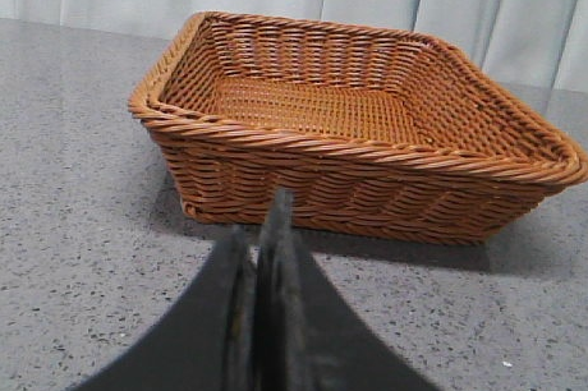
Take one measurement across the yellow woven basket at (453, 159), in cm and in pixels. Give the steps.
Actual size ≈ 23.8 cm
Edges: (131, 109), (583, 150)
Size in the image = √((583 - 131)² + (150 - 109)²) = 454 px
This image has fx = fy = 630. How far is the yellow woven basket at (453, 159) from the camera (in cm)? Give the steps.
Depth = focal length · actual size / size in the image = 630 · 23.8 / 454 = 33.0 cm
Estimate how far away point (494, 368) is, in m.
0.262
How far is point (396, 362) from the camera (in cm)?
7.5
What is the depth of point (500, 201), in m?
0.324
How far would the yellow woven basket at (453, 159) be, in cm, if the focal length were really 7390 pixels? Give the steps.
Depth = focal length · actual size / size in the image = 7390 · 23.8 / 454 = 387.4 cm
